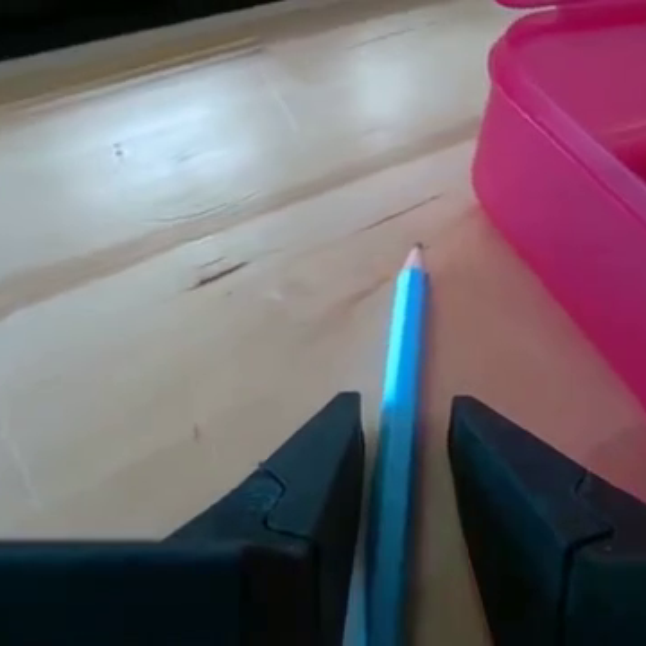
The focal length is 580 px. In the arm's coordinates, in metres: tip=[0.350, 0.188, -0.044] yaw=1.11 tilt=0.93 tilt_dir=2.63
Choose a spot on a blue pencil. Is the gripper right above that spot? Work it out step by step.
Blue pencil: pixel (401, 359)
Spot straight below the gripper: (411, 429)
Error right in the picture ≈ -0.002 m
Error up in the picture ≈ 0.013 m
Picture right, in the arm's axes = (cos(yaw), sin(yaw)) = (cos(1.11), sin(1.11)) = (0.445, 0.896)
Picture up, in the arm's axes = (-sin(yaw), cos(yaw)) = (-0.896, 0.445)
Move = error right × picture right + error up × picture up = -0.002 × (0.445, 0.896) + 0.013 × (-0.896, 0.445) = (-0.013, 0.004) m
Target = tip + move = (0.350, 0.188) + (-0.013, 0.004) = (0.337, 0.192) m
Distance to move = √((-0.013)² + 0.004²) = 0.014 m
Lined up (within 0.02 m)? 0.014 < 0.02, so yes
